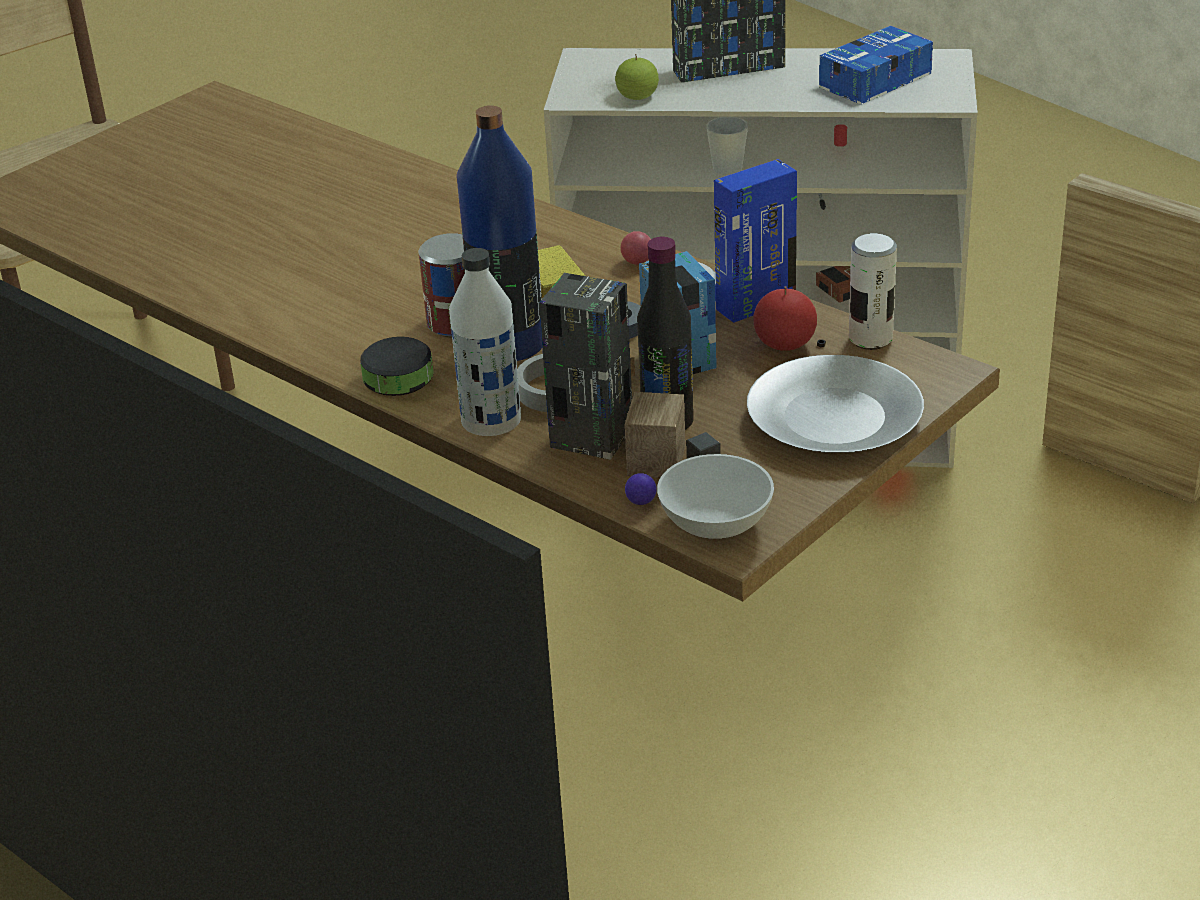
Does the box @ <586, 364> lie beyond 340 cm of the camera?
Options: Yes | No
No
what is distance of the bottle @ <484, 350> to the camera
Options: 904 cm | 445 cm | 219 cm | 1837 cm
219 cm
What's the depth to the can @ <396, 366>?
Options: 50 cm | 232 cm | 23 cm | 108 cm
232 cm
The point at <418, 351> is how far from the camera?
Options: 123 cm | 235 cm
235 cm
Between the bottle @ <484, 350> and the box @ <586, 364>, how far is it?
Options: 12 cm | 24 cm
12 cm
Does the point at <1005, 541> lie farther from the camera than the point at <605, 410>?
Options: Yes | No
Yes
